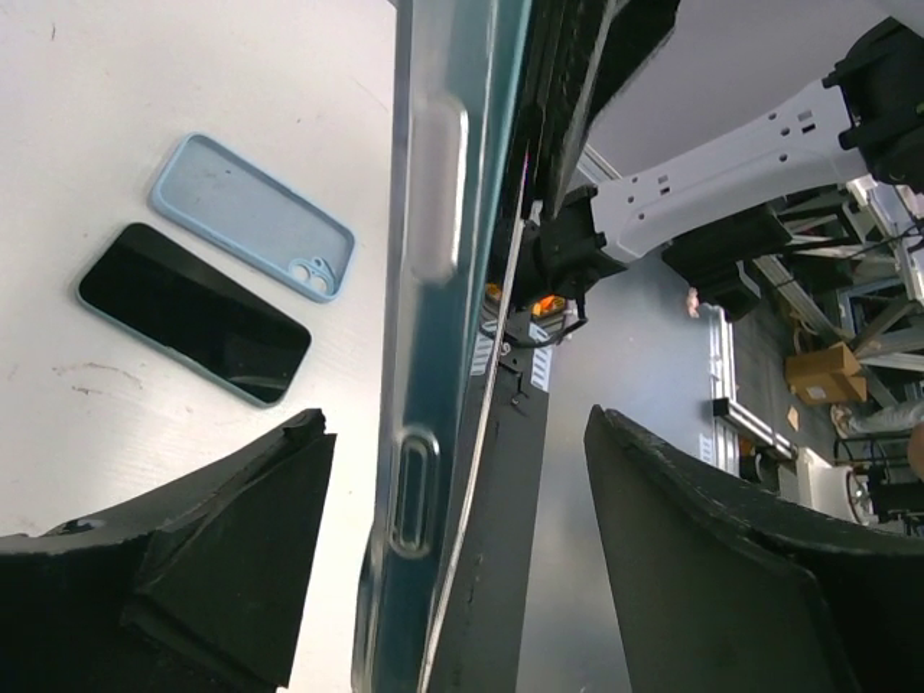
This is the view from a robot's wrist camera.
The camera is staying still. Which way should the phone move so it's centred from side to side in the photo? right
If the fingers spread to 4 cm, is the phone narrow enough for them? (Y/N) N.
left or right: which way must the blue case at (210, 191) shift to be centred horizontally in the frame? right
